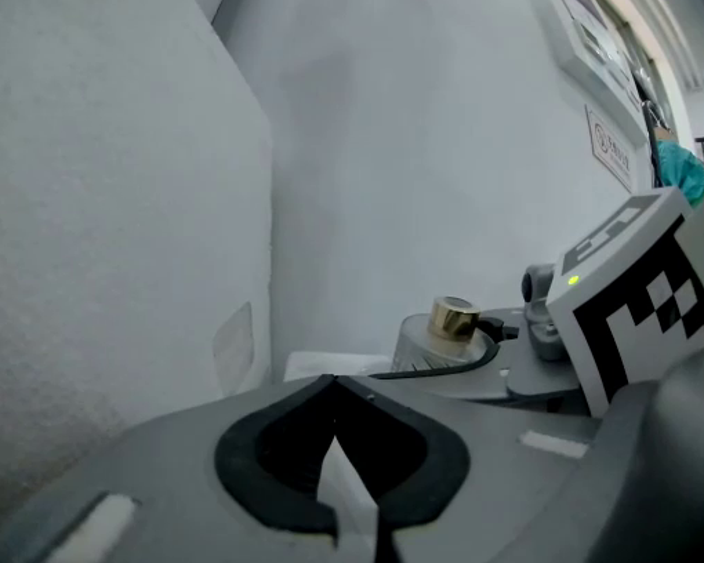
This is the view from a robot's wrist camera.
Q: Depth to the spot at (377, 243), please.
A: 20.6 cm.
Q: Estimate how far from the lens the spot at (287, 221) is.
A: 18.8 cm.
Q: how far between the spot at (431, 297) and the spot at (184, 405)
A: 23.0 cm.
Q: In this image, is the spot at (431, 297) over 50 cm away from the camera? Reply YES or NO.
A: NO.
